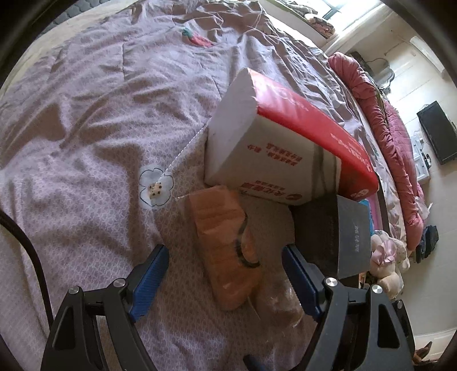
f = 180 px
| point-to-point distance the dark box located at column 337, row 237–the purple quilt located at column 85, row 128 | 9 inches |
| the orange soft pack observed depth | 5 inches |
